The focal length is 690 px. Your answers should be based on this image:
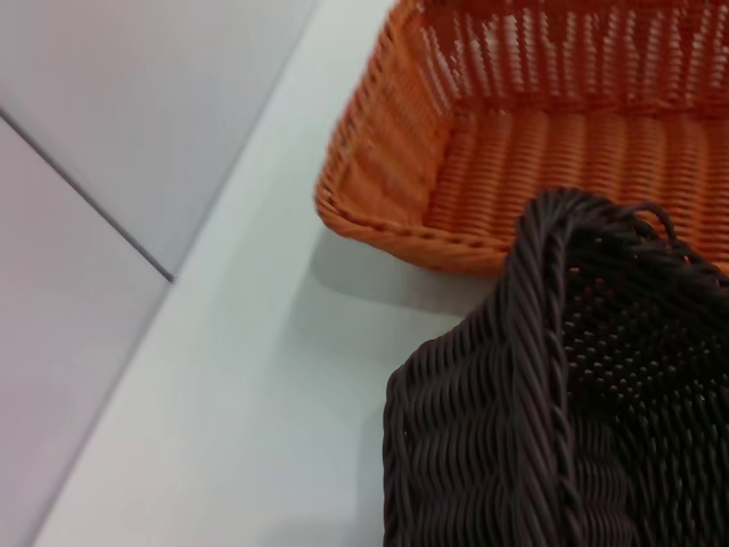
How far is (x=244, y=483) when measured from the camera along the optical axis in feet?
1.403

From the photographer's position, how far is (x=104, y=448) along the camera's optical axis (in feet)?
1.558

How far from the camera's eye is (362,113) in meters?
0.436

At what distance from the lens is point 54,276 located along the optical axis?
42.1 centimetres

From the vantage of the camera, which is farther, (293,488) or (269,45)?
(269,45)

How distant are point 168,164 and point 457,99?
21.9 cm

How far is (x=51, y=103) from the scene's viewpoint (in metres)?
0.393

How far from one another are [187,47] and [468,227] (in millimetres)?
235

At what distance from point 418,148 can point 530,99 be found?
0.307 ft

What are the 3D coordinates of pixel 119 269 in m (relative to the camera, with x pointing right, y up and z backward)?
(-0.161, 0.005, -0.473)

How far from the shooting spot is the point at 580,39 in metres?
0.468

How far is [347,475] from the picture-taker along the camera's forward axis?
1.347ft

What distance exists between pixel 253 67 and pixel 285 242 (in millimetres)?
167

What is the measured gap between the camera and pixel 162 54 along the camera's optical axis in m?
0.471

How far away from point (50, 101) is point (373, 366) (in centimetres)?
24.4

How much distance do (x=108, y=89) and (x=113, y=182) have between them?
0.059 meters

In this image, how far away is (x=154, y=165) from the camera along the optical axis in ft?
1.591

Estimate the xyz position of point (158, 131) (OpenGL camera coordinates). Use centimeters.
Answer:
(-13.7, 10.0, -48.3)

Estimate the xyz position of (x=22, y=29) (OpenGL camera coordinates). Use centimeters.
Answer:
(-17.5, 12.9, -36.5)
